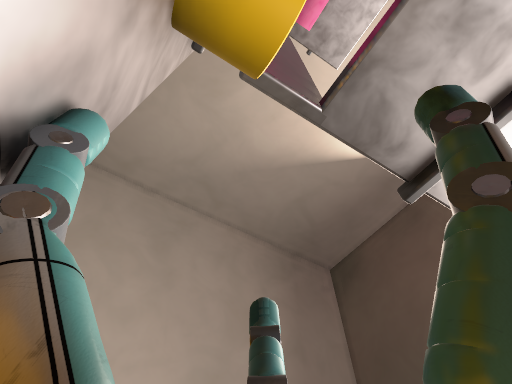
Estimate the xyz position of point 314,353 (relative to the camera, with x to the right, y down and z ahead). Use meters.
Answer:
(0.498, 1.376, 2.424)

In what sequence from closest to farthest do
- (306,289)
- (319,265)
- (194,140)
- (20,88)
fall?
(20,88) < (194,140) < (306,289) < (319,265)

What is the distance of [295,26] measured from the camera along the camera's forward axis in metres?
1.24

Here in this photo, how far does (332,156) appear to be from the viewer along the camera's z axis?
249.6 centimetres

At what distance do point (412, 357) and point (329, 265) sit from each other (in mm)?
1315

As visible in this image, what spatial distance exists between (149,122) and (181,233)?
1.00m

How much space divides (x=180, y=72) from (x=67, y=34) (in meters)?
2.24

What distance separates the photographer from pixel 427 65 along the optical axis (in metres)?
0.33

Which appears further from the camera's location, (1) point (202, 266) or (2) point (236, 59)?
(1) point (202, 266)

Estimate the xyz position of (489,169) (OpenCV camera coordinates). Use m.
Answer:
(0.056, -0.005, 0.069)

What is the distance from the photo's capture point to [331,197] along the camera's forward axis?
9.059 ft

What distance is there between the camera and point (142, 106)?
7.401 ft

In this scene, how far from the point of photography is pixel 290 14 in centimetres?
18.0

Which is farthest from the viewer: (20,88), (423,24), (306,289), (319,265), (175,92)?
(319,265)

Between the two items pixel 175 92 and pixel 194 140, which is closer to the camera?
pixel 175 92

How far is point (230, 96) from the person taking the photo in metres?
2.20

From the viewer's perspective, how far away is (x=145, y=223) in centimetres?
244.2

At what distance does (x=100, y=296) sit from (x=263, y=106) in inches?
69.48

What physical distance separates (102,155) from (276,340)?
2770 millimetres

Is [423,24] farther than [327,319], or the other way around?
[327,319]

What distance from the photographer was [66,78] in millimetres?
94

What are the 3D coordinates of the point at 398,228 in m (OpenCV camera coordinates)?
(1.388, 0.355, 2.772)

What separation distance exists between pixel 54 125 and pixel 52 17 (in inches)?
1.36
